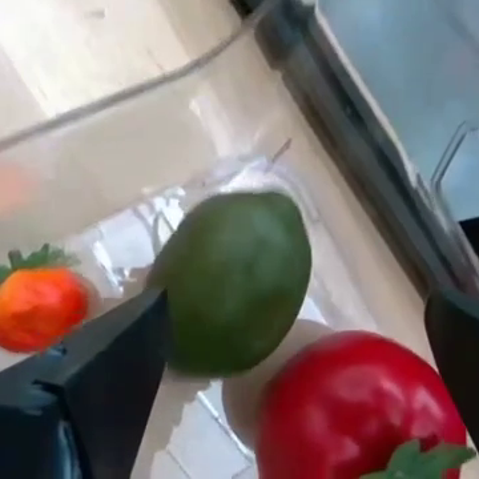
To drop the tomato near x=351, y=407 out of the shot soonest, which way should the camera pan, right or left?
A) left
B) right
A) left
The gripper is over the tomato near x=351, y=407 and must go to the avocado near x=230, y=281. Which way across the image should it move, left or right?
A) right
B) left
B) left
Turn the image a quarter turn counterclockwise. Which of the avocado near x=230, y=281 or the tomato near x=351, y=407 would then be further right?
A) the avocado
B) the tomato
B) the tomato
